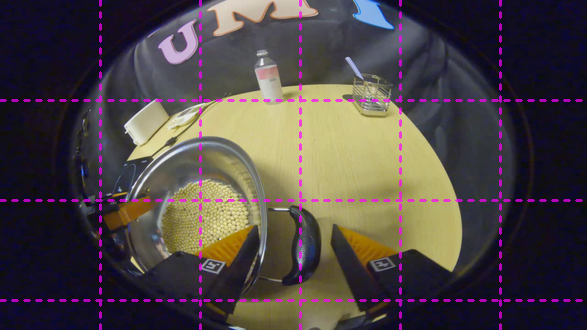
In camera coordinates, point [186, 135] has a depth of fourteen inches.
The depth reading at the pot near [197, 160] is eight inches.
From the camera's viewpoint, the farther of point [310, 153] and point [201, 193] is point [310, 153].
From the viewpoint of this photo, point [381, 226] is six inches away.
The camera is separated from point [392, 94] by seventeen inches.
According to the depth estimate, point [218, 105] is eighteen inches from the camera.
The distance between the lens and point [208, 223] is seven inches.
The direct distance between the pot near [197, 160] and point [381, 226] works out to twelve inches.
